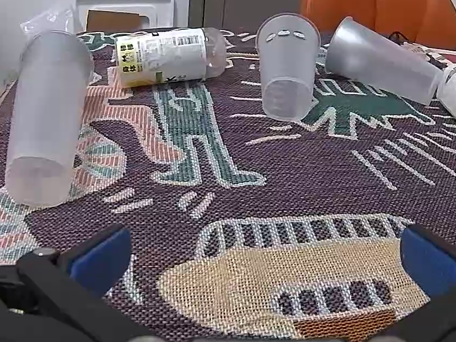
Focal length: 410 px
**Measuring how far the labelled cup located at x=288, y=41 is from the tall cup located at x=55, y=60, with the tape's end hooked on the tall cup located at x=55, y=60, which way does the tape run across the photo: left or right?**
Right.

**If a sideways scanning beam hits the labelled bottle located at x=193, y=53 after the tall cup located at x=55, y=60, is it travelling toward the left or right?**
Right.

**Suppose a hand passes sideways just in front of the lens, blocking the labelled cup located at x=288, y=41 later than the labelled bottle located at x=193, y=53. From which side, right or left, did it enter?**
Left.

